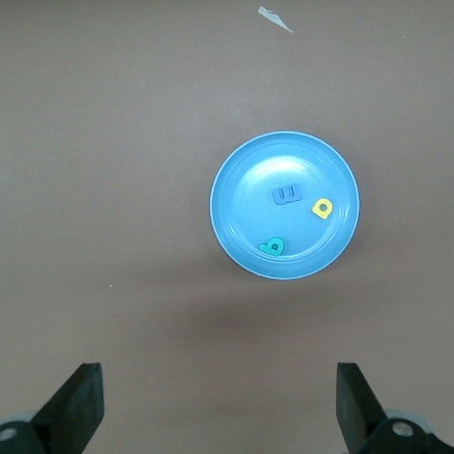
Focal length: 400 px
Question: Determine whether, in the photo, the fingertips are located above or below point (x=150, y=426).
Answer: Above

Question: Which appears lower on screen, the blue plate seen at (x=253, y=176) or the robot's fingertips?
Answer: The robot's fingertips

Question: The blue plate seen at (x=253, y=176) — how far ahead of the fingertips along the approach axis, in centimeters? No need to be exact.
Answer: 38cm

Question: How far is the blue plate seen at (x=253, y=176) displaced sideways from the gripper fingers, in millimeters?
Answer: Right: 20mm

